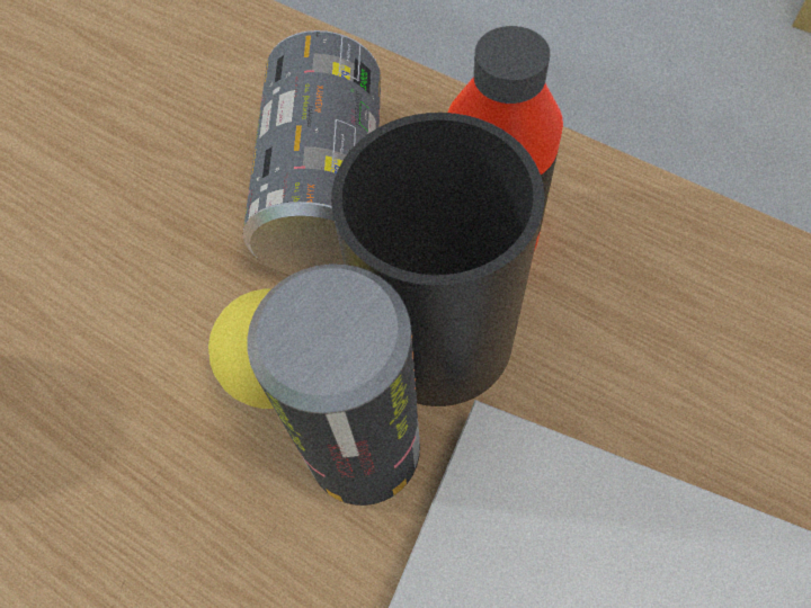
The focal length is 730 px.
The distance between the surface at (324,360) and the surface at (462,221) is 14 centimetres.
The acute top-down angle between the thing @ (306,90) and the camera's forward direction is 5°.
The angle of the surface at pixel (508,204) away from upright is 0°.
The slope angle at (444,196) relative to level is 90°.
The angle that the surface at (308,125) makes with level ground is 2°.
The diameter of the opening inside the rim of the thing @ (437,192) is 7 centimetres.
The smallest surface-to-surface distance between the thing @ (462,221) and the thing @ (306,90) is 1 centimetre.
